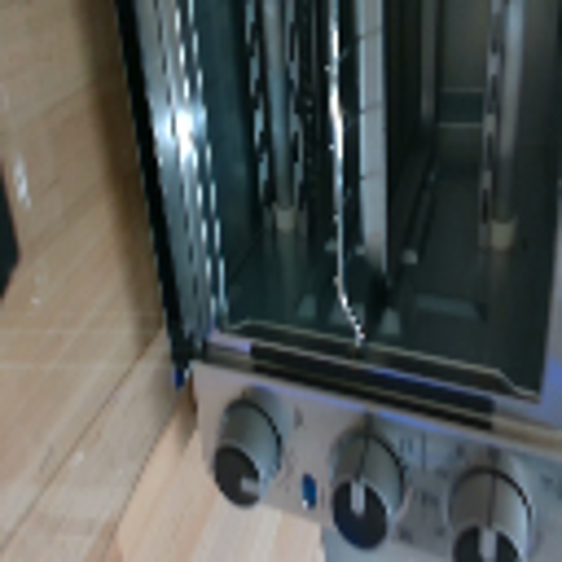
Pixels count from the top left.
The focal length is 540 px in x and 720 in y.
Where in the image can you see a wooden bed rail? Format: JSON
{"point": null}

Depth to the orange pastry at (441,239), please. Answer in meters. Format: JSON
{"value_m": null}

Locate the oven with one point. Format: JSON
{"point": [375, 243]}

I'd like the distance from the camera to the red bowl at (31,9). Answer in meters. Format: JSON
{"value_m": null}

